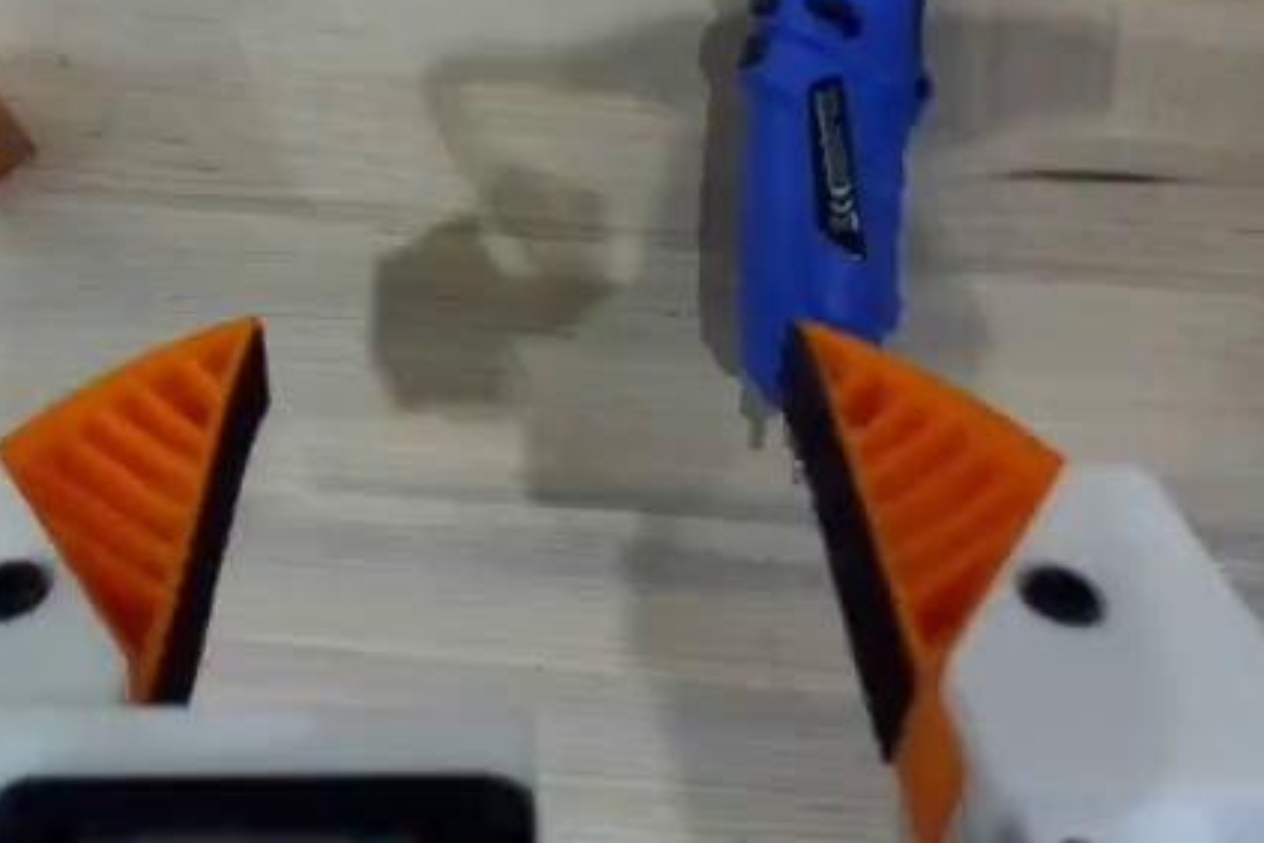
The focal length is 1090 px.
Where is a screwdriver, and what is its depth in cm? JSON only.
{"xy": [835, 67], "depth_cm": 30.5}
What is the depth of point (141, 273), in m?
0.359
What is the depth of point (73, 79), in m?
0.350
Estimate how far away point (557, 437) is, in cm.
36.6
